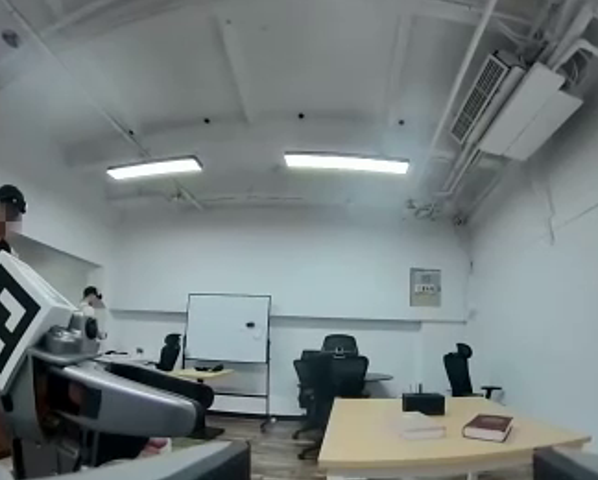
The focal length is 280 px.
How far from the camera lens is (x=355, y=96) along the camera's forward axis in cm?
267.7

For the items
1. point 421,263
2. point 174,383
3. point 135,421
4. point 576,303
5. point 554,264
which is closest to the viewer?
point 135,421

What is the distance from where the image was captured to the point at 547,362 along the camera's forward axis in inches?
60.29

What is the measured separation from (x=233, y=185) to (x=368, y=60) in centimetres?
250.0

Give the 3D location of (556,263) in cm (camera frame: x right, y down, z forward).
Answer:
(208.2, 6.9, 167.0)

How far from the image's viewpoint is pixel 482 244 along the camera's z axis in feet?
10.33

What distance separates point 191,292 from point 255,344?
4.246 ft

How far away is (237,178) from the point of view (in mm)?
4011

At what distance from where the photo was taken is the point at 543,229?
1909mm

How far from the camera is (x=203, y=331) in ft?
12.07

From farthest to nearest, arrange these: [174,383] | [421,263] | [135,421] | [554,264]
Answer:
[421,263] → [554,264] → [174,383] → [135,421]

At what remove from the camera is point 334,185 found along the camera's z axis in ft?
12.69

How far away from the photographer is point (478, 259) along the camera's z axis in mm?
3213

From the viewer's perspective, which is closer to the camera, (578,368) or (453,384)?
(578,368)

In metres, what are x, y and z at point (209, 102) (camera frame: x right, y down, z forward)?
(-0.968, -1.439, 2.995)

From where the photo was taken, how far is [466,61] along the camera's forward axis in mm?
1590

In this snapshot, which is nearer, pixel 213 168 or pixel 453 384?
pixel 453 384

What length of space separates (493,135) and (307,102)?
178.3 cm

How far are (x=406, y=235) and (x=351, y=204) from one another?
923 millimetres

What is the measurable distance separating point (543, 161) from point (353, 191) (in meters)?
2.34

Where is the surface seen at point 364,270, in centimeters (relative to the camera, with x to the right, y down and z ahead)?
(88.3, 40.0, 374.4)

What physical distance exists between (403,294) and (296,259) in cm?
156.6

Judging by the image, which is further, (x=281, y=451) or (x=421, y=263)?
(x=421, y=263)
